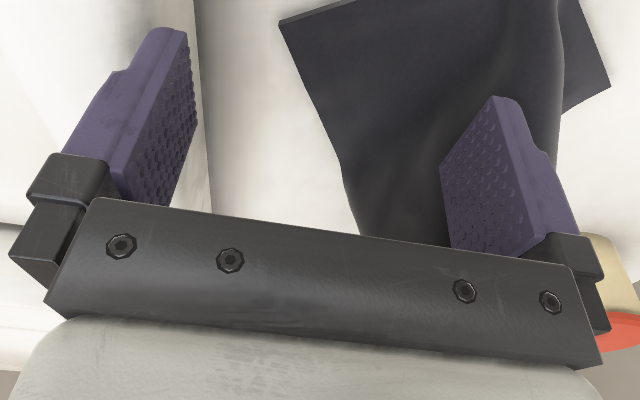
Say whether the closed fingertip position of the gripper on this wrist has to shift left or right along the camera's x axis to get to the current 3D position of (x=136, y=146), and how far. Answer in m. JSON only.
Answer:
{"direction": "left", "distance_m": 0.046}

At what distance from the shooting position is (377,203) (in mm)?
219

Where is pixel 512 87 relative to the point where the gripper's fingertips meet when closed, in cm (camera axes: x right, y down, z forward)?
(7.4, -1.5, 2.4)

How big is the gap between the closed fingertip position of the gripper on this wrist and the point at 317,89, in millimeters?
78

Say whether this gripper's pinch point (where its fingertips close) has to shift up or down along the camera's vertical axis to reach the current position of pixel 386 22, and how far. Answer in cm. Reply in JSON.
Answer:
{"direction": "up", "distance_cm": 5.0}

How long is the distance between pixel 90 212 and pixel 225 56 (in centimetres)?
15.2

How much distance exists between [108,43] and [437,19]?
13.5 centimetres

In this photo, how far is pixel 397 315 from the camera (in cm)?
6.4

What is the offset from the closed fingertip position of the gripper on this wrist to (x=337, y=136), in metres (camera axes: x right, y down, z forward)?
(0.006, -0.009, 0.104)

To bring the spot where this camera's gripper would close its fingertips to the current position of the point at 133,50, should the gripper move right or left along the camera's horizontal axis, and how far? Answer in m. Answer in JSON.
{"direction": "left", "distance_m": 0.065}

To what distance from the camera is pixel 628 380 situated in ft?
4.991

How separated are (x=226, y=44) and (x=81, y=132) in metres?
0.127

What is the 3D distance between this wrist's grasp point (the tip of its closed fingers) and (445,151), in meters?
0.072

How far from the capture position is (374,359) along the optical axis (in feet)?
0.194

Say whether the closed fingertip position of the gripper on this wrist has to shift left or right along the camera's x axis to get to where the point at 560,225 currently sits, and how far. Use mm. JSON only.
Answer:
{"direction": "right", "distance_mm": 55}

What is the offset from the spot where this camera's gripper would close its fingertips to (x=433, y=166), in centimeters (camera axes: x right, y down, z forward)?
(5.1, 1.5, 5.2)

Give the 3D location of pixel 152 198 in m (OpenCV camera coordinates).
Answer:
(-0.044, 0.000, 0.097)

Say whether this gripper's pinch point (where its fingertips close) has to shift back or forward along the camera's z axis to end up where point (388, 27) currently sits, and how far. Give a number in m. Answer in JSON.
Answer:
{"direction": "forward", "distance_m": 0.044}

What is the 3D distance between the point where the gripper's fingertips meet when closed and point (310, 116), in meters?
0.100

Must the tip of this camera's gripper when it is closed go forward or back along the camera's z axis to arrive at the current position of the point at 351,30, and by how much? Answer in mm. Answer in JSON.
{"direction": "forward", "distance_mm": 46}
